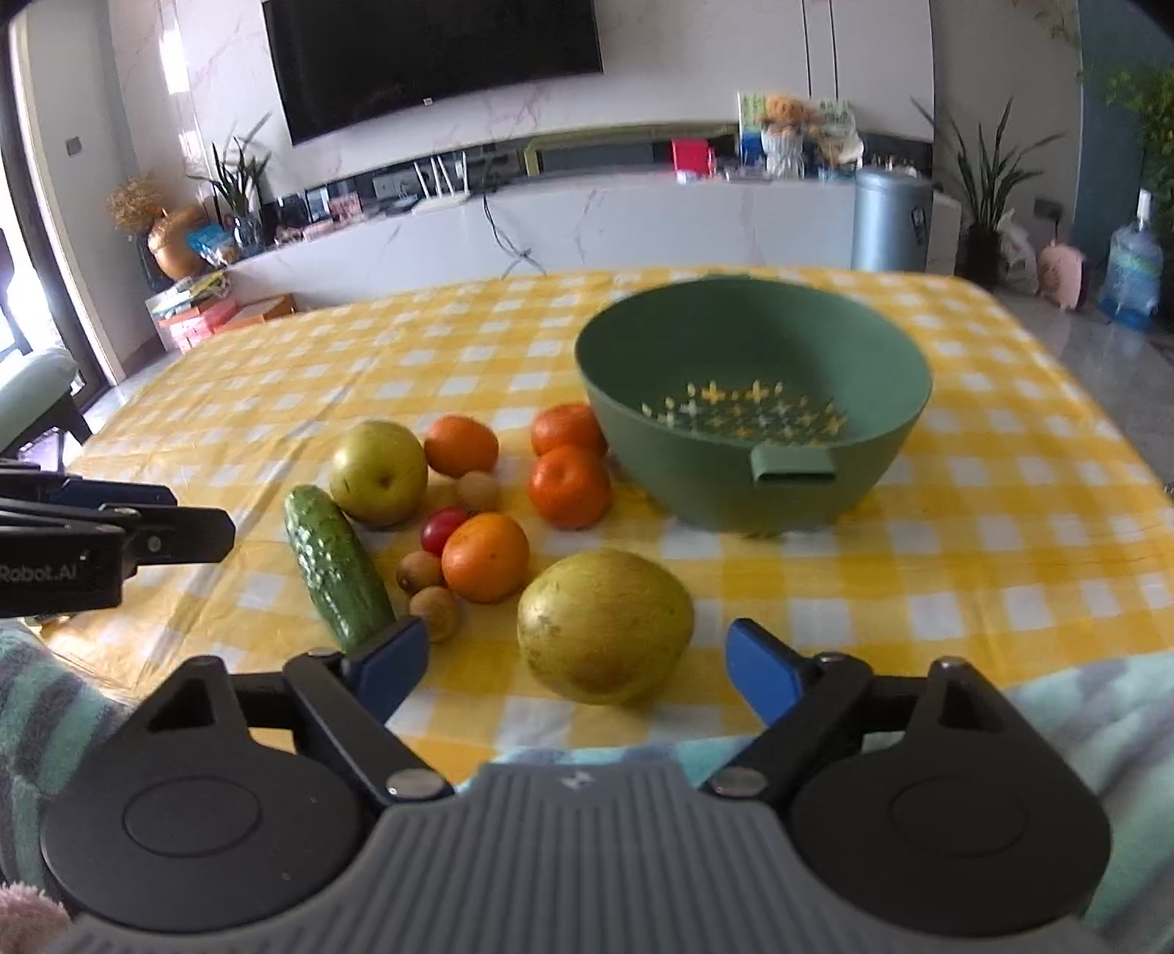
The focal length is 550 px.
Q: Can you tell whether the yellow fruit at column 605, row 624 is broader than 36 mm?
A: Yes.
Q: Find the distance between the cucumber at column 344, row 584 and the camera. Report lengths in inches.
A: Depth: 9.8 in.
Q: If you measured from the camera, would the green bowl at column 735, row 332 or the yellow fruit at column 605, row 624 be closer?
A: The yellow fruit.
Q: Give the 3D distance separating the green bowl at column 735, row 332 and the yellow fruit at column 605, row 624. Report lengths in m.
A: Roughly 0.248 m.
